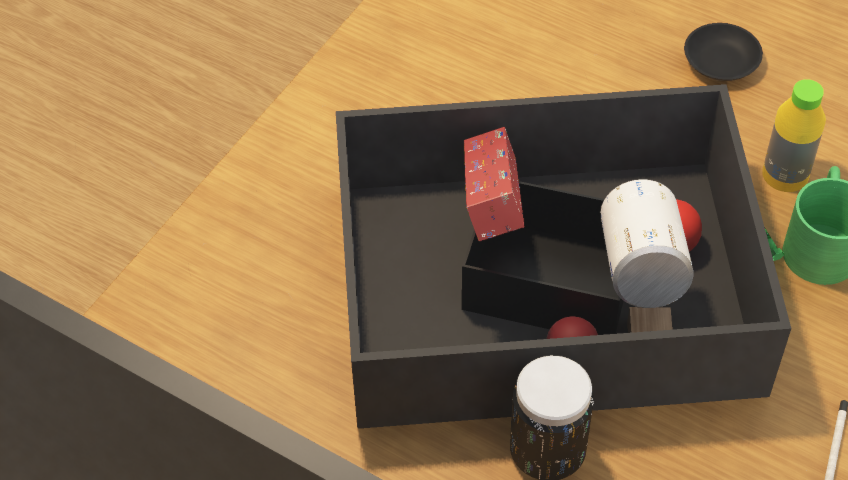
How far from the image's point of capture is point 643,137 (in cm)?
163.8

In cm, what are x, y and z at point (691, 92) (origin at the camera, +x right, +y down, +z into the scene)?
(27.2, -15.0, 158.8)

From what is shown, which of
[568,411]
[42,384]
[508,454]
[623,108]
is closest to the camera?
[42,384]

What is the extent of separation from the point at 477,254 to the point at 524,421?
0.808 ft

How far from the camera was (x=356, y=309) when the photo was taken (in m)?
1.433

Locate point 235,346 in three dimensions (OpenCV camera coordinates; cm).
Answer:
(-18.8, 10.6, 155.4)

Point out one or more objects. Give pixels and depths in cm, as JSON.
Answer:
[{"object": "jar", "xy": [551, 418], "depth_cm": 136.9}, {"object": "mug", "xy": [826, 217], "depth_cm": 162.0}]

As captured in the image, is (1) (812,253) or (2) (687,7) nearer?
(1) (812,253)

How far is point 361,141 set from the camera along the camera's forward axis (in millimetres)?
1607

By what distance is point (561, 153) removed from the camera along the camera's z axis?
5.408 feet

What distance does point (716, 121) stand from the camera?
63.52 inches

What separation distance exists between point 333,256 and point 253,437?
1.803ft

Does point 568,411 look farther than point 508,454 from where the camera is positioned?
No

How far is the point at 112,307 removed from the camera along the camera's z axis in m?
1.584

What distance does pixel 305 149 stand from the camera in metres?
1.706

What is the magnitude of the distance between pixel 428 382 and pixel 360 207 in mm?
280

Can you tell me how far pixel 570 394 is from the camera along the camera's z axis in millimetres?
1382

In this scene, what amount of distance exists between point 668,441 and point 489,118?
373 millimetres
